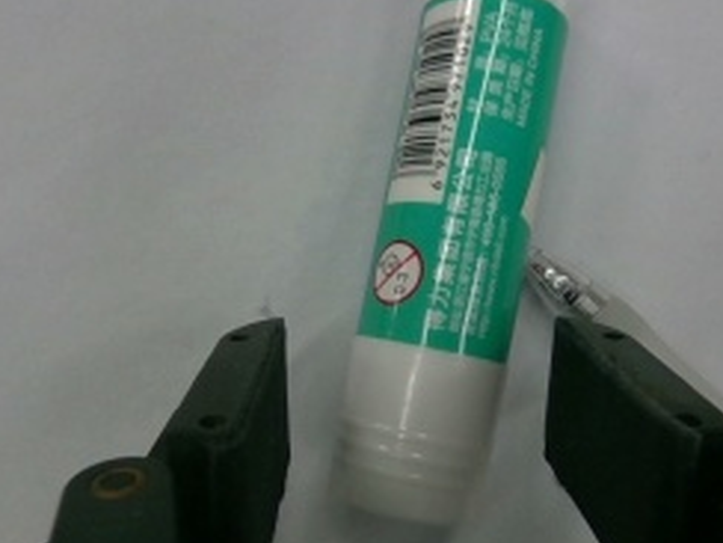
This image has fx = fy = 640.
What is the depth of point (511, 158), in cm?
9.7
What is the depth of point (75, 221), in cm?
12.1
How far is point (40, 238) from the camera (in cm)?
12.1
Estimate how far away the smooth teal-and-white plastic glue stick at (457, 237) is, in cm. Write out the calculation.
Actual span ≈ 2.3 cm
Endpoints: (381, 221), (526, 252)
Apparent span = √((526 − 381)² + (252 − 221)²) = 148 px
Depth = focal length × actual span ÷ apparent span = 640 × 2.3 ÷ 148 = 9.9 cm
